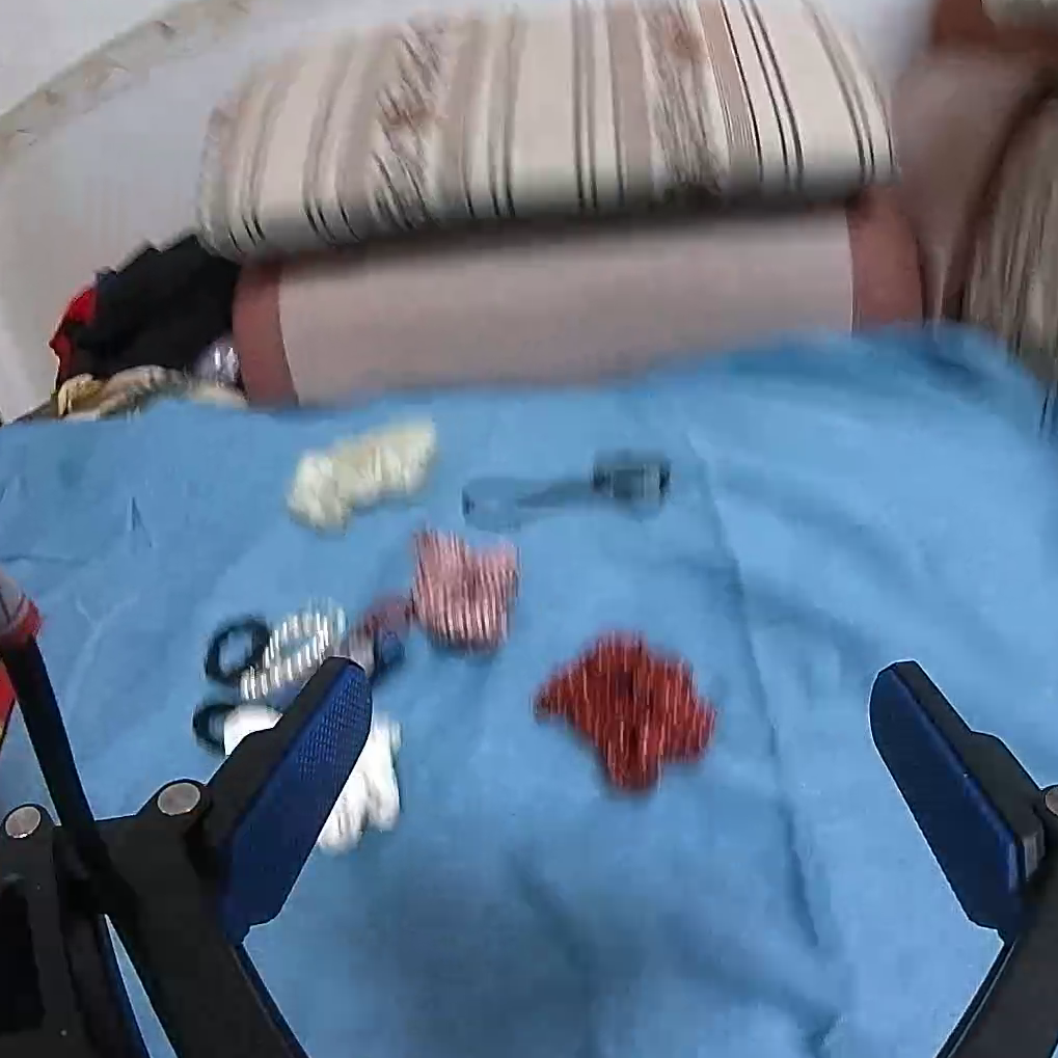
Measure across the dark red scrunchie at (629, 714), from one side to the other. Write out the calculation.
Real size ≈ 6.3 cm
Opposite edges: (593, 751), (679, 660)
Apparent size = √((679 - 593)² + (751 - 660)²) = 125 px
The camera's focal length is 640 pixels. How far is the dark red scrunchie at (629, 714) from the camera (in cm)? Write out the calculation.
Depth = focal length × real size / apparent size = 640 × 6.3 / 125 = 32.3 cm
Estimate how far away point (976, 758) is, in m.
0.076
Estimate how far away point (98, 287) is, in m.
0.734
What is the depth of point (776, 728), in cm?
30.5
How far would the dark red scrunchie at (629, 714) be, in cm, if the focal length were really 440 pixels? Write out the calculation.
Depth = focal length × real size / apparent size = 440 × 6.3 / 125 = 22.2 cm
